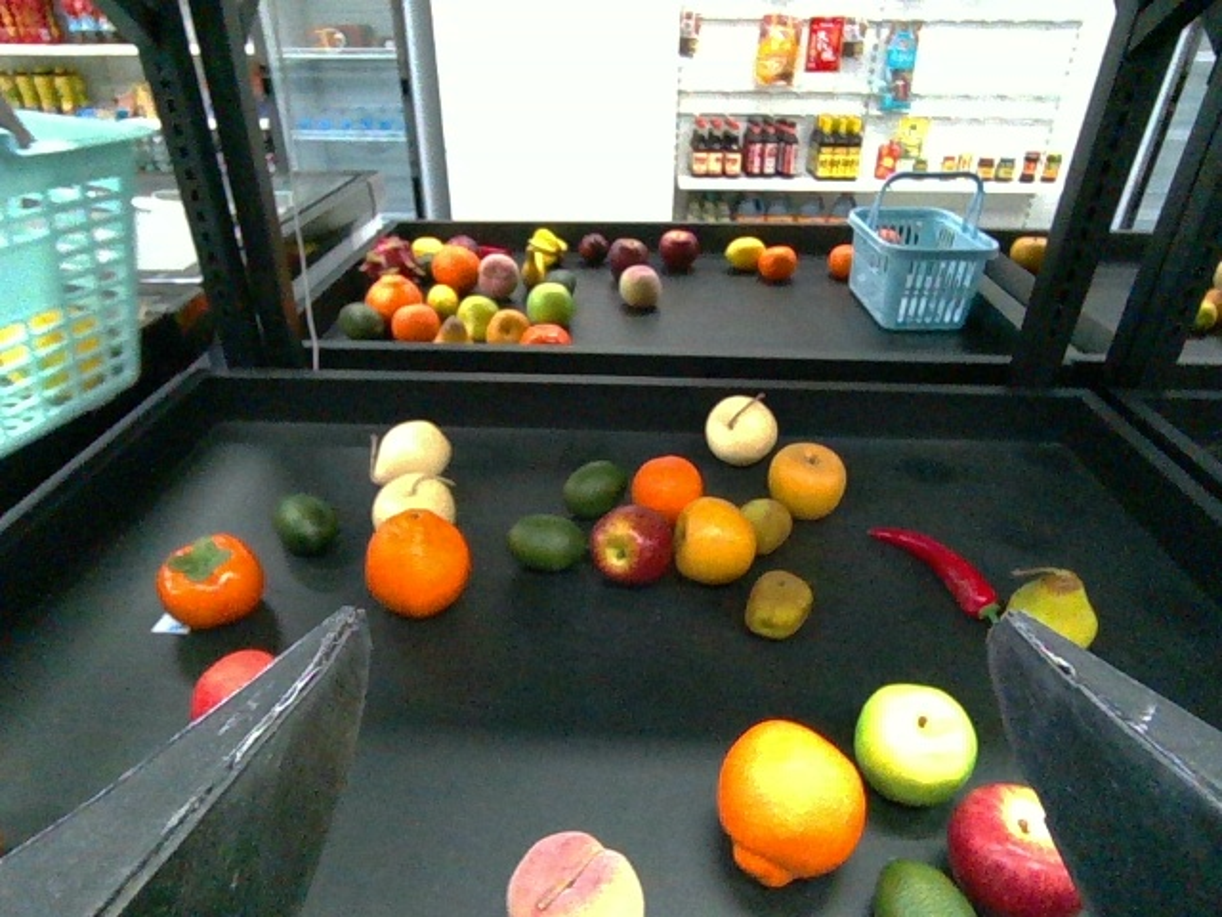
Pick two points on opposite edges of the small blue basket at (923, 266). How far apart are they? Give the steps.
Physical size ≈ 27.2 cm
Edge pixels: (854, 252), (997, 252)
Size in the image = 997 − 854 = 143 px
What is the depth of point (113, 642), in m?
0.687
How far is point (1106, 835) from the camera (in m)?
0.080
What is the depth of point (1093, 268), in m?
0.983
